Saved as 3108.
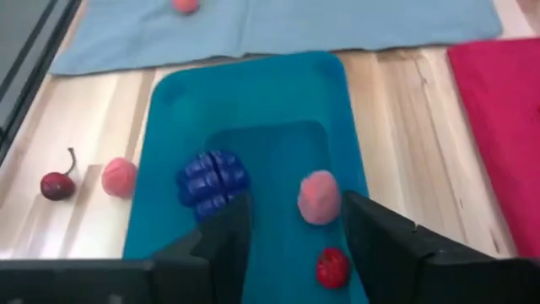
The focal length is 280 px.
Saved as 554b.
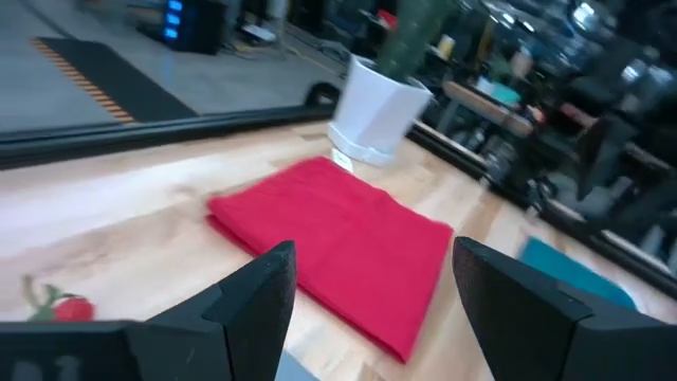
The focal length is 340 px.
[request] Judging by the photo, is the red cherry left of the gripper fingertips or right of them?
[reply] left
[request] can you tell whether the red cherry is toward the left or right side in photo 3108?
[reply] left
